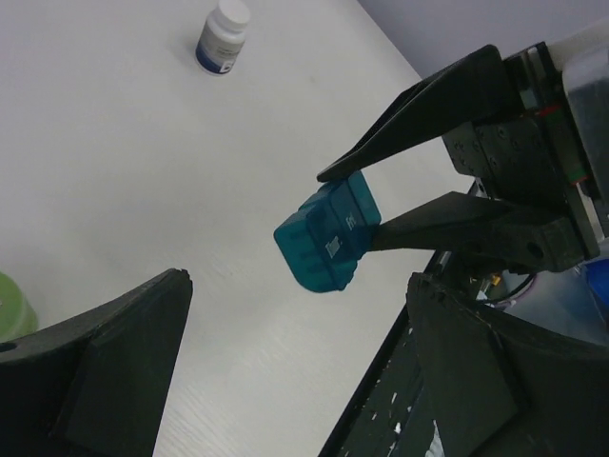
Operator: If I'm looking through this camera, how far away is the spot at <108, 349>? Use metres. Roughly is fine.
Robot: ~0.09 metres.
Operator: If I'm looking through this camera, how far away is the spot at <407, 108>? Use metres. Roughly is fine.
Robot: ~0.17 metres.
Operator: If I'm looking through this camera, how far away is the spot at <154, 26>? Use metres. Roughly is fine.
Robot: ~0.47 metres.
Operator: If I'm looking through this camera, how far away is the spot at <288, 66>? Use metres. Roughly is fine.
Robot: ~0.57 metres.
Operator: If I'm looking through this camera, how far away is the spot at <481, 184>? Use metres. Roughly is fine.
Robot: ~0.20 metres.
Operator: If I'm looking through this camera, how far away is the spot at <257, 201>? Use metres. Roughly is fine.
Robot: ~0.46 metres.
